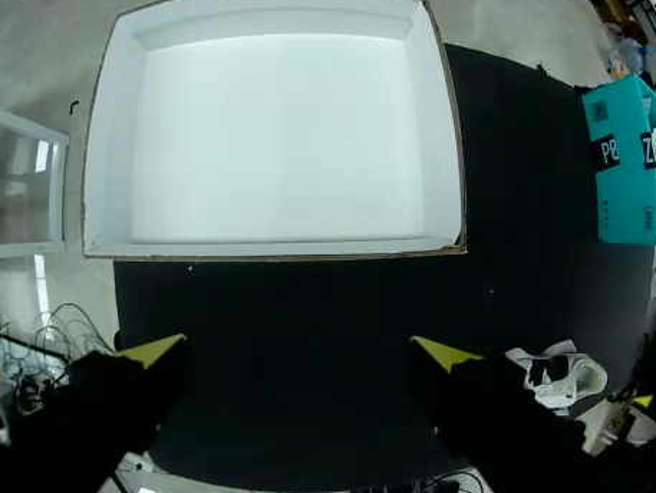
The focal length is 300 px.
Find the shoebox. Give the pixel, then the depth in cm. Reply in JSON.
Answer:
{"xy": [273, 2], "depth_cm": 25.6}

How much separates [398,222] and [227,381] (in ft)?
0.979

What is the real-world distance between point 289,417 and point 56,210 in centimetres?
139.9

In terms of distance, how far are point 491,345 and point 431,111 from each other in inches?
13.17

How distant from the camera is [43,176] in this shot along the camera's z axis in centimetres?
94.2

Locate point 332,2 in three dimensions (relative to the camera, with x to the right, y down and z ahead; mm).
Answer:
(14, -277, 263)

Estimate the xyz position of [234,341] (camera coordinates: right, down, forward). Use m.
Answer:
(-0.114, 0.119, 0.352)

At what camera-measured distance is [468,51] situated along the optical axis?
362mm

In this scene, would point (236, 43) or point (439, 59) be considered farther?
point (236, 43)

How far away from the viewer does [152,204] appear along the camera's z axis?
0.328 meters

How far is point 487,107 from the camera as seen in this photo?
0.368 meters

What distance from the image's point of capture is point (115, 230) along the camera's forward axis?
28.7 centimetres

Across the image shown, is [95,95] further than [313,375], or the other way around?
[313,375]

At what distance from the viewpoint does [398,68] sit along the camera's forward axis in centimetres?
34.7

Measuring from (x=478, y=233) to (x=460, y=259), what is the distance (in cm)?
4.5

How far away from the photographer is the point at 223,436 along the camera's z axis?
360mm

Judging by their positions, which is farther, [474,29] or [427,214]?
[474,29]

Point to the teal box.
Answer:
(625, 170)

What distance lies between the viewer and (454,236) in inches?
10.92

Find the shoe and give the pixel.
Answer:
(553,372)
